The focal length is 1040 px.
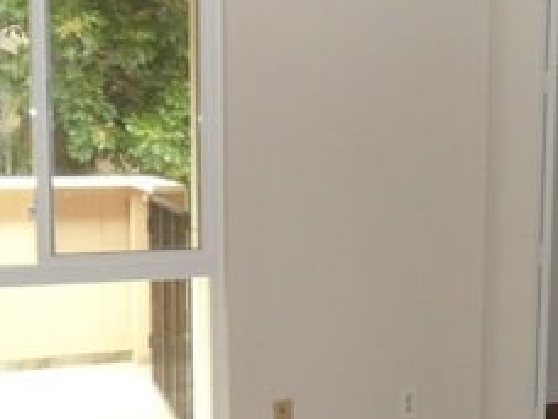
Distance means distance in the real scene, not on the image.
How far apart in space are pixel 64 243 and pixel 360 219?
3.50 feet

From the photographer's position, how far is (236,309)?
3.78m

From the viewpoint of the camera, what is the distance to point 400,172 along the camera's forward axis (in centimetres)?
396

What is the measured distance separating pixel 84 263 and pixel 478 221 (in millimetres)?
1531

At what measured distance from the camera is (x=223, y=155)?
12.2 ft

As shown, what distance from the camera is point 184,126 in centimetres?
378

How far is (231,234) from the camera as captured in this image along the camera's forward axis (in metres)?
3.75

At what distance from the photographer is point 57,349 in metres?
4.02

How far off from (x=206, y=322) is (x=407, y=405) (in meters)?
0.87

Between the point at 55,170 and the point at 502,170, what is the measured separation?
168 cm

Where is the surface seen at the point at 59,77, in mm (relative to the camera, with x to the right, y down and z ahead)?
(-725, -441, 3638)

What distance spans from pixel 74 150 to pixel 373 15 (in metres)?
1.18

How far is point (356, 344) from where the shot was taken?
156 inches

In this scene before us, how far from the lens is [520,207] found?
3.96 metres

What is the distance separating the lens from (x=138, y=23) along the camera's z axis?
372 cm

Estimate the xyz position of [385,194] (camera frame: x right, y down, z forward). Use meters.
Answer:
(0.41, -0.06, 3.95)

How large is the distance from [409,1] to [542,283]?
1.18 metres

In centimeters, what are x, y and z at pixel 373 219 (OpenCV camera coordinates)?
(36, 4, 393)
